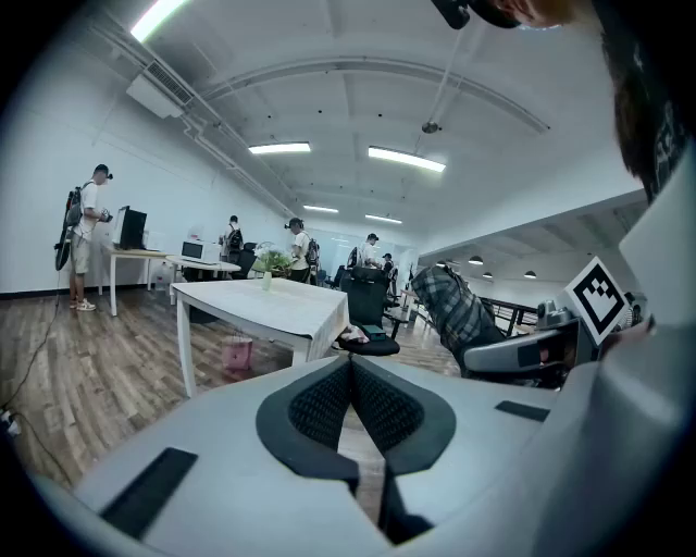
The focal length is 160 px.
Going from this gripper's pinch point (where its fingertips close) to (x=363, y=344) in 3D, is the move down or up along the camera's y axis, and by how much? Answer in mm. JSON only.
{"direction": "down", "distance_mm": 532}

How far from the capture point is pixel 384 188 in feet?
17.882

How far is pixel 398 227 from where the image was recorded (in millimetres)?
6631

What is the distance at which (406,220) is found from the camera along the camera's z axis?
655.6 cm

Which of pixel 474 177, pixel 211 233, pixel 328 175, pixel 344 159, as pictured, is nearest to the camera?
pixel 474 177

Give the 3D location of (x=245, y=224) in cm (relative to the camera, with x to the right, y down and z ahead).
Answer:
(-336.6, -175.3, 474.8)

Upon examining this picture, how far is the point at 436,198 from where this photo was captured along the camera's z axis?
197.21 inches

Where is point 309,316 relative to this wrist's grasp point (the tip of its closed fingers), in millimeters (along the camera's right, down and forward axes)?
(-203, 140, 698)

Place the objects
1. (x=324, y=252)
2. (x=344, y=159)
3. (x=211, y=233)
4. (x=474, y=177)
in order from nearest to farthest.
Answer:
(x=474, y=177) → (x=211, y=233) → (x=344, y=159) → (x=324, y=252)

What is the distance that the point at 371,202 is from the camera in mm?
6571

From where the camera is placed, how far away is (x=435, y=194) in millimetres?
4759

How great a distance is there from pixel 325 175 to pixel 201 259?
503.5 cm

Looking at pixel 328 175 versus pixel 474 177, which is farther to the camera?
pixel 328 175

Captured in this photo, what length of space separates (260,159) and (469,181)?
5.222 metres

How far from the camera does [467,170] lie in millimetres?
3029

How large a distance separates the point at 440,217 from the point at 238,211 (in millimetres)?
6725

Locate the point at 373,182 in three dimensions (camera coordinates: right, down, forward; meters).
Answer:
(0.884, -3.303, 5.157)

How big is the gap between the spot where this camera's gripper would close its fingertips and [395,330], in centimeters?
167.6

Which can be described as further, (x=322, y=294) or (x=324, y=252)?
(x=324, y=252)

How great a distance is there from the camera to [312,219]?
22.576 feet

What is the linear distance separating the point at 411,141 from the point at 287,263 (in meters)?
3.828

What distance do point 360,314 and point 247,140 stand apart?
5081 millimetres

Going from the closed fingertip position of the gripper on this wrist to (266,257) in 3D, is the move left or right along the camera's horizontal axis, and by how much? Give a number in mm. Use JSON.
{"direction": "left", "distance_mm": 560}

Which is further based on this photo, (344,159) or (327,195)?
(327,195)

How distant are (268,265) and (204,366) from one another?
1.208m

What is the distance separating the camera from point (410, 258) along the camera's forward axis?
21.267 ft

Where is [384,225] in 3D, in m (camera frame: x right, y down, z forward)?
(1.540, -2.207, 6.661)
